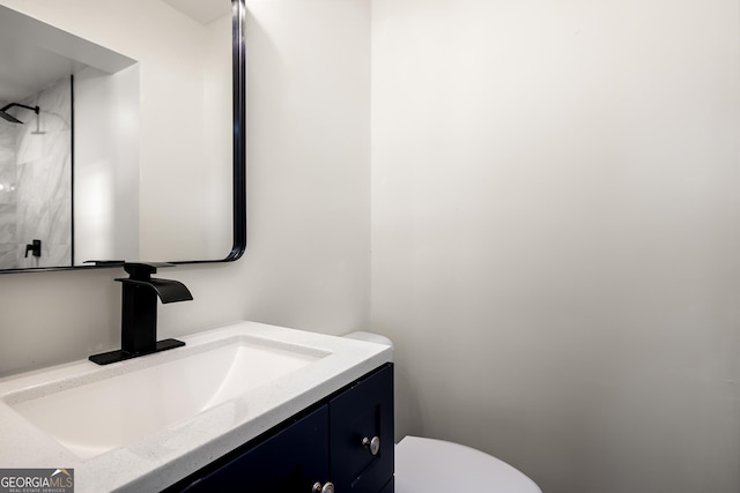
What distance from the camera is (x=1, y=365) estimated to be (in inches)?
24.2

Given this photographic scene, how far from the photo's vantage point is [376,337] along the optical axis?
1455 mm

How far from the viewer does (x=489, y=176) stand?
1.40 m

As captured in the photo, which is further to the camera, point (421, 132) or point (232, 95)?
point (421, 132)

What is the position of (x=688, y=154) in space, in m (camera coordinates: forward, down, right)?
(1.10, -0.29, 0.98)

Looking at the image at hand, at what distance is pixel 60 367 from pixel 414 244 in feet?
3.98

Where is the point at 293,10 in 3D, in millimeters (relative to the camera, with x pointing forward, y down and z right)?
(1250, -829, -270)

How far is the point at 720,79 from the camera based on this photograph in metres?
1.06

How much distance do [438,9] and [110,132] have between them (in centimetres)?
136

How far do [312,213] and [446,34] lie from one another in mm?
952

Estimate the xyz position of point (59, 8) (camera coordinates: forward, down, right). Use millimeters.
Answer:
(685, -459, -598)

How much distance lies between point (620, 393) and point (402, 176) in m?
1.14

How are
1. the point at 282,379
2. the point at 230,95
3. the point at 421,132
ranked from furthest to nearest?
1. the point at 421,132
2. the point at 230,95
3. the point at 282,379

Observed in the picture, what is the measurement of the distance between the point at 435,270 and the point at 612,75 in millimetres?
922

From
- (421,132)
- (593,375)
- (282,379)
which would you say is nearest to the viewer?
(282,379)

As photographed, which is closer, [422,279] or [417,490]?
[417,490]

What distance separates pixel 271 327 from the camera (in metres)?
0.96

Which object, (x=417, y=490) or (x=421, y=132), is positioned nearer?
(x=417, y=490)

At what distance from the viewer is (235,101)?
3.32 ft

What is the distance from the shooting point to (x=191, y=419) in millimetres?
461

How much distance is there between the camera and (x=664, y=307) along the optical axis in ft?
3.71

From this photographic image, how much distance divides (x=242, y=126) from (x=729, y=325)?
5.08 ft

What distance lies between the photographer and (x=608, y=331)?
1.21 metres
